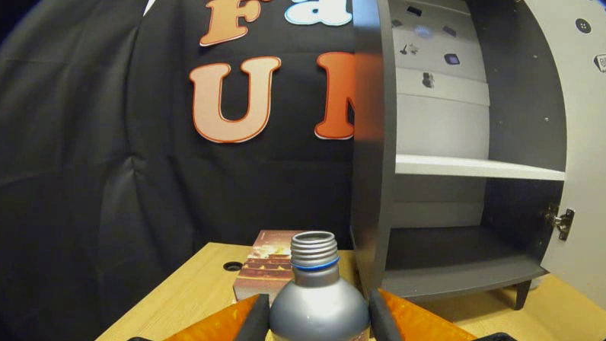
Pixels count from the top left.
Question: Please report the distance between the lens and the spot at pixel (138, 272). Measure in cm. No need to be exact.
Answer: I'd estimate 70 cm.

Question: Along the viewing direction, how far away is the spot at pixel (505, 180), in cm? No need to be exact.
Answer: Looks like 44 cm.

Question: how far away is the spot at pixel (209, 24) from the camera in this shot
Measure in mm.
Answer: Close to 764 mm.

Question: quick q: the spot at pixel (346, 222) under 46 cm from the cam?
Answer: no

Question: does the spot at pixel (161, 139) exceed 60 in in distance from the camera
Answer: no

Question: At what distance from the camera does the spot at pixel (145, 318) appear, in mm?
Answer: Somewhere near 344 mm.

